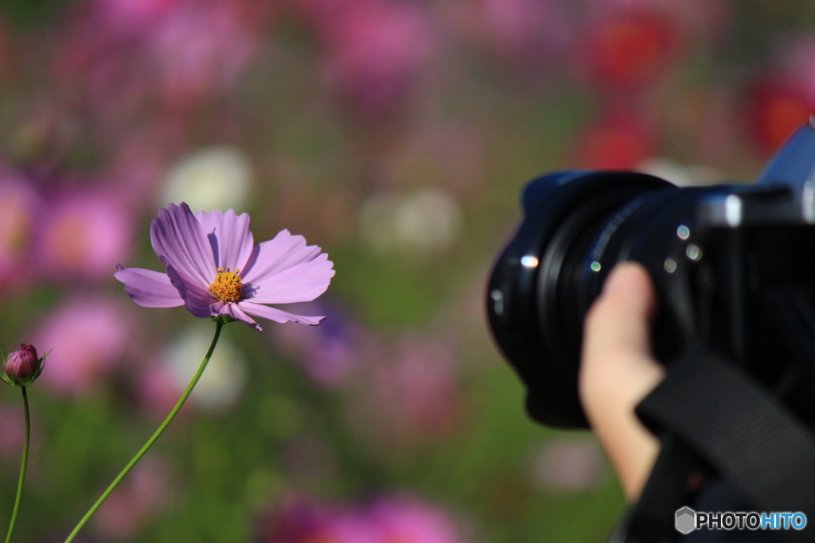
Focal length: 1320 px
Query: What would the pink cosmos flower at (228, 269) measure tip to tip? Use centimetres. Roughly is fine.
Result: Maybe 6 cm.
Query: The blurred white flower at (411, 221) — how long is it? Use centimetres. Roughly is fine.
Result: around 7 cm
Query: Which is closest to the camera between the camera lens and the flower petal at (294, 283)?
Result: That would be the flower petal.
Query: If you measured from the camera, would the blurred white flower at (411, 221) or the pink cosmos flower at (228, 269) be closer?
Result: Pretty sure it's the pink cosmos flower.
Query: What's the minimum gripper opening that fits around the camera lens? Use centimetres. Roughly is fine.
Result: Best guess: 8 cm.
